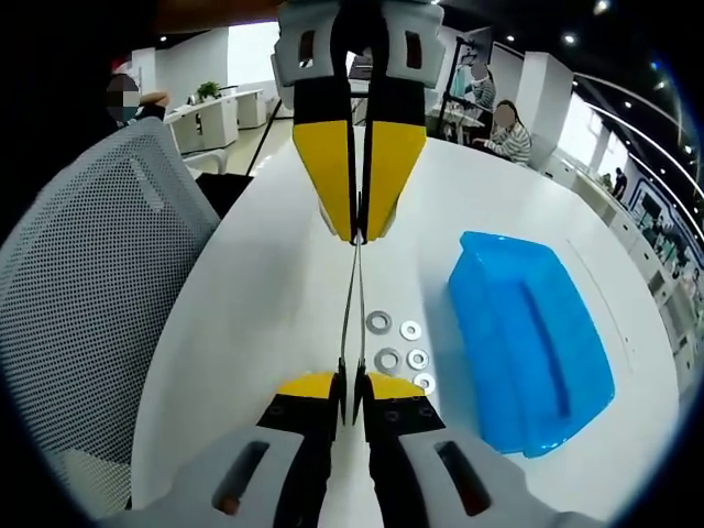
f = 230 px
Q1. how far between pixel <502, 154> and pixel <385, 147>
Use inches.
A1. 84.9 inches

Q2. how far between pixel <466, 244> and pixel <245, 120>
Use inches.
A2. 167.1 inches

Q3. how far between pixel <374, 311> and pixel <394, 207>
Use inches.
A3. 4.1 inches

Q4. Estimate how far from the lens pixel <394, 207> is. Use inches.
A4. 3.3 inches

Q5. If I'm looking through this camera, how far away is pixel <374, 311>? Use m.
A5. 0.172 meters

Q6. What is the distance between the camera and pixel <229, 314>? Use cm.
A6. 15.7 centimeters

